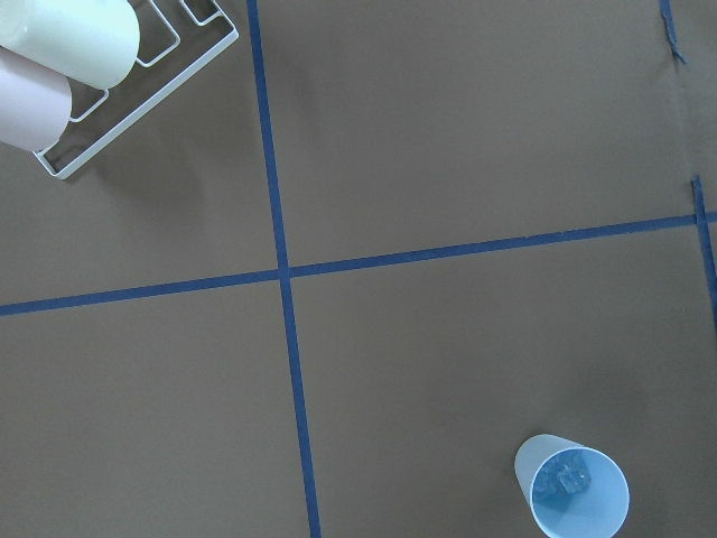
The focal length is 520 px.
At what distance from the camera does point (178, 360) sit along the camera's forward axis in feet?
1.628

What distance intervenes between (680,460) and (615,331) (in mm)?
132

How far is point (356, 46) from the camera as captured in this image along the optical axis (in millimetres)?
509

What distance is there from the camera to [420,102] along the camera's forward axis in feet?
1.655

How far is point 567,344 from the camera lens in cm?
48.8

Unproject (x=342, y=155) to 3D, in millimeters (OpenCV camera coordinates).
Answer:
(-16, -113, 504)

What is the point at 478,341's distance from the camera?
0.490 metres

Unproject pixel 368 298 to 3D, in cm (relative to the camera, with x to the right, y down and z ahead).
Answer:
(0.9, 2.5, 49.5)

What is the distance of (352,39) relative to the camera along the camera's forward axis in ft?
1.672

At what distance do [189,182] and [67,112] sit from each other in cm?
11.9

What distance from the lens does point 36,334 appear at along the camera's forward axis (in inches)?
19.73

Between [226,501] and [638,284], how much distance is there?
17.17 inches

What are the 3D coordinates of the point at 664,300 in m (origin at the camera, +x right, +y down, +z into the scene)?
(0.287, 0.027, 0.488)

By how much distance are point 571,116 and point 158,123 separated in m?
0.401

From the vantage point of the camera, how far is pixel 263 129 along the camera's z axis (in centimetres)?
50.7

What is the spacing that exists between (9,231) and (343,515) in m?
0.422

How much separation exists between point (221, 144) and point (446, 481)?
385 mm

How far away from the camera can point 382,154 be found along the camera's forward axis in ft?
1.649
